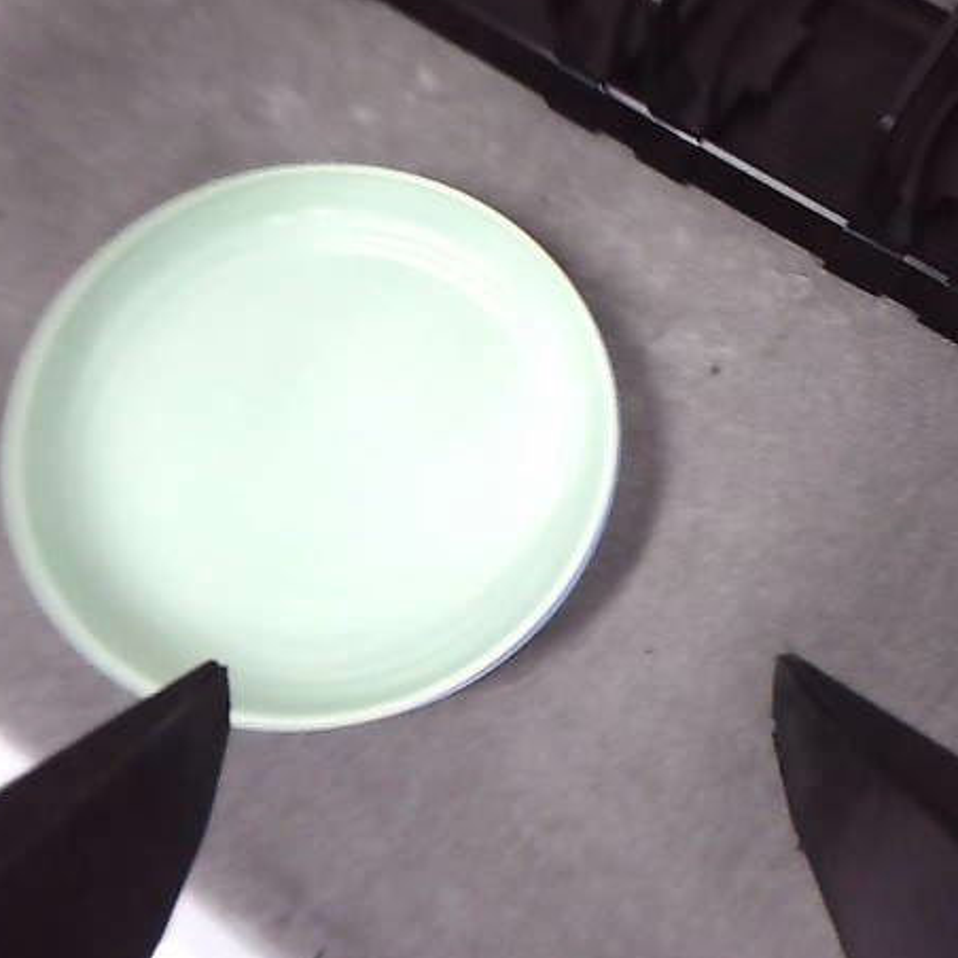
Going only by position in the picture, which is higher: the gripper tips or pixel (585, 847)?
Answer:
the gripper tips
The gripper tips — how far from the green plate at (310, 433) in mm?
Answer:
244 millimetres
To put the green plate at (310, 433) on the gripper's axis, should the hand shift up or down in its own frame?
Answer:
down
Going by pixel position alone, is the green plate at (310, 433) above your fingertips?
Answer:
yes
